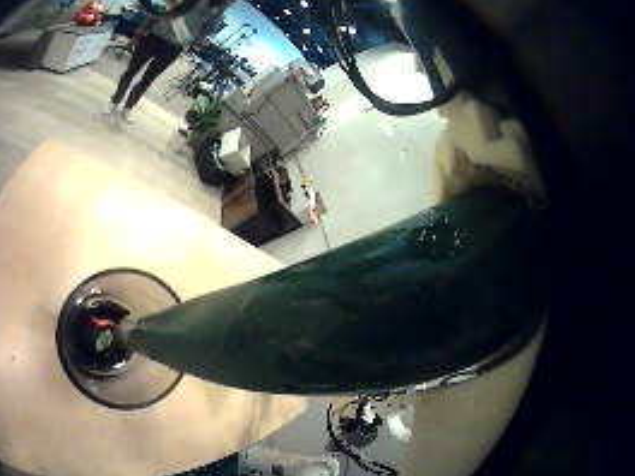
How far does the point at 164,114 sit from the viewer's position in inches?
56.27

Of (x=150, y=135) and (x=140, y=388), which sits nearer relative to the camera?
(x=140, y=388)

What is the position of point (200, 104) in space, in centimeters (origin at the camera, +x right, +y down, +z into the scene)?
(-84.5, -123.2, 115.4)

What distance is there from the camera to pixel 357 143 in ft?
6.45

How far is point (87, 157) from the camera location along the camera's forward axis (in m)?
0.17

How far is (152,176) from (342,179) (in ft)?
5.73

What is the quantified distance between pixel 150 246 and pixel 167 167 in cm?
150.1

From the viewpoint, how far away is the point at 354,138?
2009mm

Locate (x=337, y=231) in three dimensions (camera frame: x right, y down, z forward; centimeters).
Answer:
(17.5, -5.1, 163.3)

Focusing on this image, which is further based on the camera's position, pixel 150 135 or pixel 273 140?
pixel 273 140

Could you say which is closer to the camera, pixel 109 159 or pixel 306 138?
pixel 109 159

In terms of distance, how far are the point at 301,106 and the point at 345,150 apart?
0.66 meters

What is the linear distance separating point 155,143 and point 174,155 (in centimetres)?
24.3

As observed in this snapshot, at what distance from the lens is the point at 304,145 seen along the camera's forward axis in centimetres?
229.7

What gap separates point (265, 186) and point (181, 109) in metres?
1.93

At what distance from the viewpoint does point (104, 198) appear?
0.20 meters

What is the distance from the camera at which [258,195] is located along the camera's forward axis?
159.7 centimetres

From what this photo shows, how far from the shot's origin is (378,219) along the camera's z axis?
154.4cm

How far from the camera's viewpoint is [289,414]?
0.55m

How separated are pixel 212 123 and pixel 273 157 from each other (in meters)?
0.70

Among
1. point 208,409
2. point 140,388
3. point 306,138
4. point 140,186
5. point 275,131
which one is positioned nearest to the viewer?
point 140,388

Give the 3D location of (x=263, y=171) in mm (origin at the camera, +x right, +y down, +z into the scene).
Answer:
(-515, -706, 1807)

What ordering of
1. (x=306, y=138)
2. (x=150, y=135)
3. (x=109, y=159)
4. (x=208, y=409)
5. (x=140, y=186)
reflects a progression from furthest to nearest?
(x=306, y=138) → (x=150, y=135) → (x=109, y=159) → (x=140, y=186) → (x=208, y=409)
